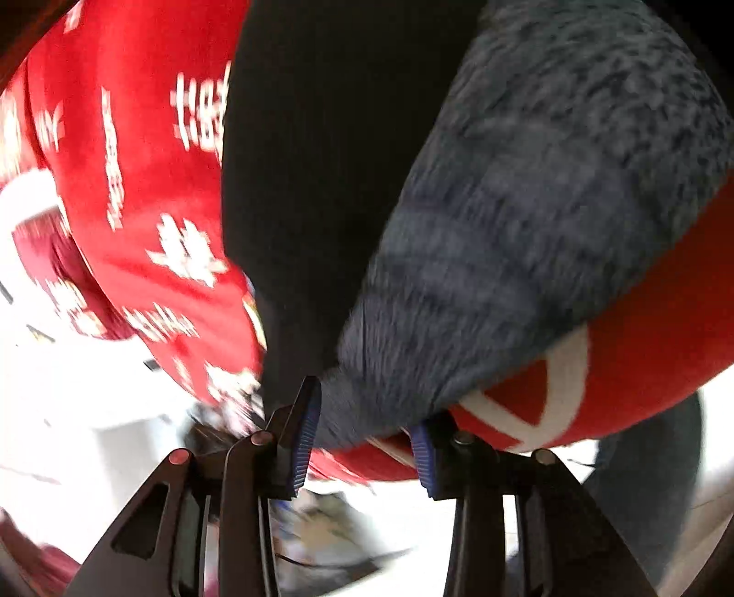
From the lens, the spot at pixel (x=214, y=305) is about 68 cm away.
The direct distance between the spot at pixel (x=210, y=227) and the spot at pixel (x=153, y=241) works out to 15 cm.
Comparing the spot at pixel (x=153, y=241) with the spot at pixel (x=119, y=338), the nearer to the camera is the spot at pixel (x=153, y=241).
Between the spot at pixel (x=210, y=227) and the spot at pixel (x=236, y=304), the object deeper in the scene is the spot at pixel (x=236, y=304).
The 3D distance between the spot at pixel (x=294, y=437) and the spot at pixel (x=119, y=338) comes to 106 cm.
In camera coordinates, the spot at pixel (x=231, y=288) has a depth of 64 cm.
